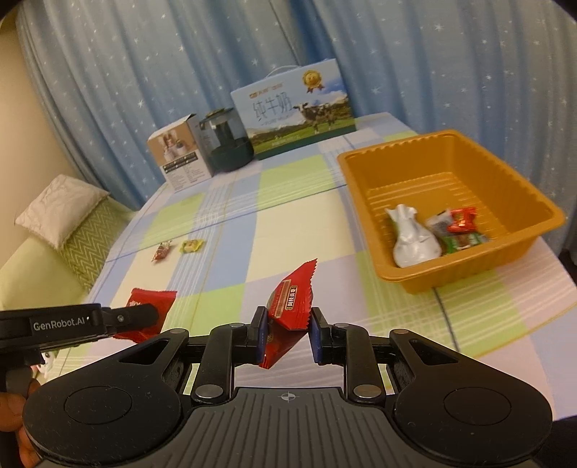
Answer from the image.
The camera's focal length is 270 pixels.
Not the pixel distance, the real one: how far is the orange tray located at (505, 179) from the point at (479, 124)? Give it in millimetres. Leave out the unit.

633

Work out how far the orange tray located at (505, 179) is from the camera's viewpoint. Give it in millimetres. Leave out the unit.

248

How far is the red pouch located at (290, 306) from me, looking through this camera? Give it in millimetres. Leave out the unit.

134

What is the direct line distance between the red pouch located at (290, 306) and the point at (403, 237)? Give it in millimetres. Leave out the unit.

196

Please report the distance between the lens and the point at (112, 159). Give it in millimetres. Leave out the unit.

1236

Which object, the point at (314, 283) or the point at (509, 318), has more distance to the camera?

point at (314, 283)

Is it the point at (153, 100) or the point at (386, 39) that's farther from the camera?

point at (153, 100)

